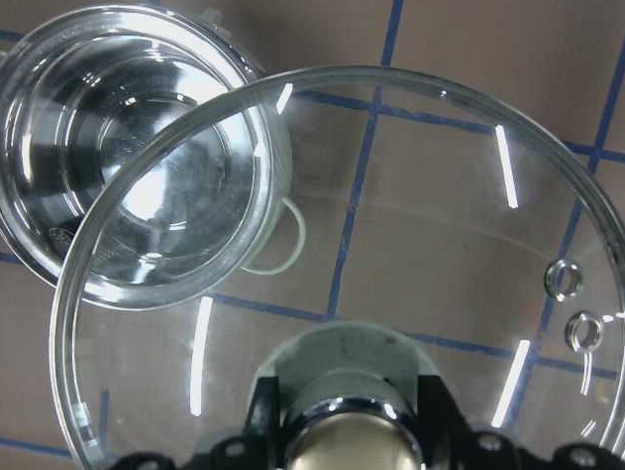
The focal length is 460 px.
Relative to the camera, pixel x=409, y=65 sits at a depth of 18.3 in.
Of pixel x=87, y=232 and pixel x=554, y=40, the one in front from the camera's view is pixel x=87, y=232.
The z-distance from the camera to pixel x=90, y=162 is 17.5 in.
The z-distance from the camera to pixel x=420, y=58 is 18.2 in.
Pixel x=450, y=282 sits 19.9 in from the camera.
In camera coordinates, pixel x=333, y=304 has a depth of 20.4 in.
